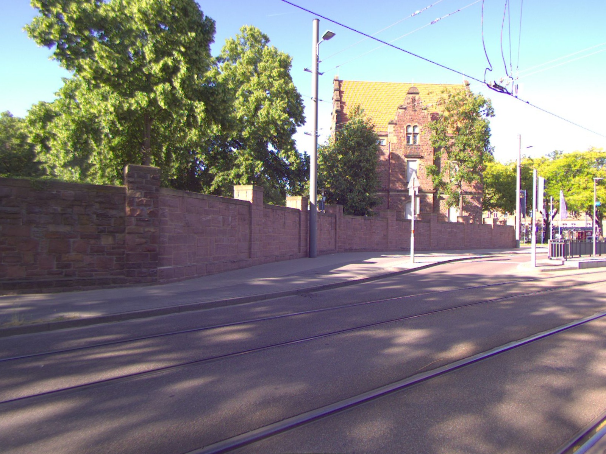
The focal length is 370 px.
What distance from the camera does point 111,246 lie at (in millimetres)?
8818

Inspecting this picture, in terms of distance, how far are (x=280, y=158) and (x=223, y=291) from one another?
29.8m

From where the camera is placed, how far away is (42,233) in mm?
8149

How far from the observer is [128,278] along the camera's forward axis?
8910mm

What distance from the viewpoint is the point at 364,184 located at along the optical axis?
26.2 m

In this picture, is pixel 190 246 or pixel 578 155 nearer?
pixel 190 246

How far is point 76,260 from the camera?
8421 millimetres

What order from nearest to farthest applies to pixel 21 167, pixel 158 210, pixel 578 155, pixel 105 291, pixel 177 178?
pixel 105 291 < pixel 158 210 < pixel 177 178 < pixel 578 155 < pixel 21 167

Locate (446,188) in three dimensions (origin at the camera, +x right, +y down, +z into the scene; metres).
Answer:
(15.28, -3.92, 39.15)

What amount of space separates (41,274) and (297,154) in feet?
85.7

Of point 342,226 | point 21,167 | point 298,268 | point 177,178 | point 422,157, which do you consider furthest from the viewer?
point 21,167

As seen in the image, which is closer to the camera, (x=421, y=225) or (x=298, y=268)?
(x=298, y=268)

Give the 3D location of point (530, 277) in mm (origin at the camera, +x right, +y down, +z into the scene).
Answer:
(7732, 1639, 12352)

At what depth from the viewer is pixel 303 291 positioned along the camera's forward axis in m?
9.22

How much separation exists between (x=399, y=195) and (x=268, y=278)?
116 feet

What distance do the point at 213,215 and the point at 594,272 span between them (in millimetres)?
14150

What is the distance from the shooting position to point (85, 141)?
50.1ft

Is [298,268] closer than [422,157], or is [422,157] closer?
[298,268]

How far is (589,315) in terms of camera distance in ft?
22.0

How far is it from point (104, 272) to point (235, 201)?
181 inches

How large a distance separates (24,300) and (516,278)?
1315cm

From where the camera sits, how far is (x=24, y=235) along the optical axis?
796cm

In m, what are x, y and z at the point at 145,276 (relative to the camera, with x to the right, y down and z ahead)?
(-3.77, 1.14, 9.07)
